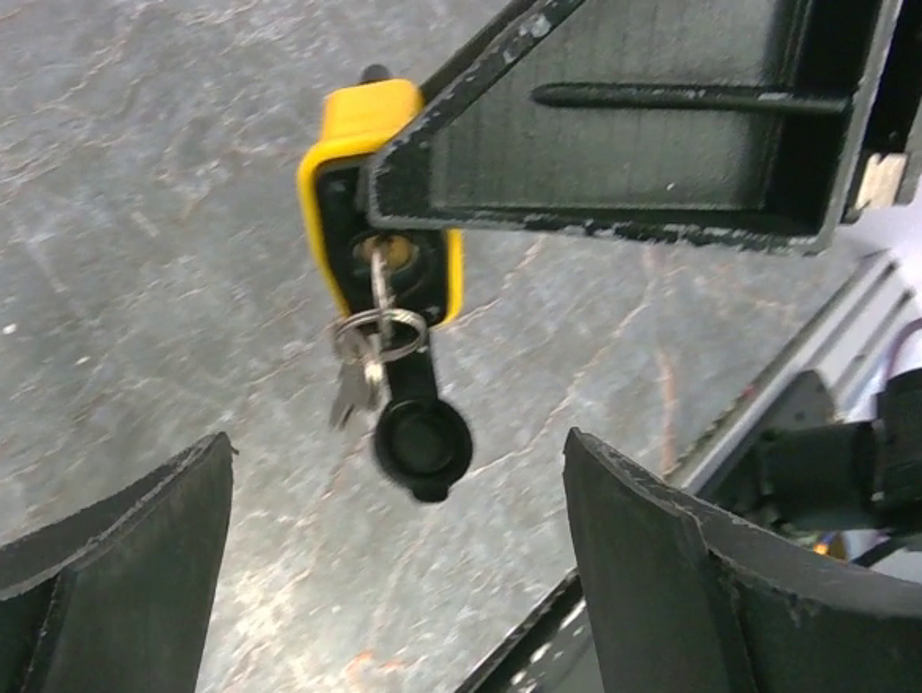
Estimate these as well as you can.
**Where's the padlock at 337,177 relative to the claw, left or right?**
left

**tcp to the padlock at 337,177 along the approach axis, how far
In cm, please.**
3.0 cm

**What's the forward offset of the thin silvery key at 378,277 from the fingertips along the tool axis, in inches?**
0.8 in

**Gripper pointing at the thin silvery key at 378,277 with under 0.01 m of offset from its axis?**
no

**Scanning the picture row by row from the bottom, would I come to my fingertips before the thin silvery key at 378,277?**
yes

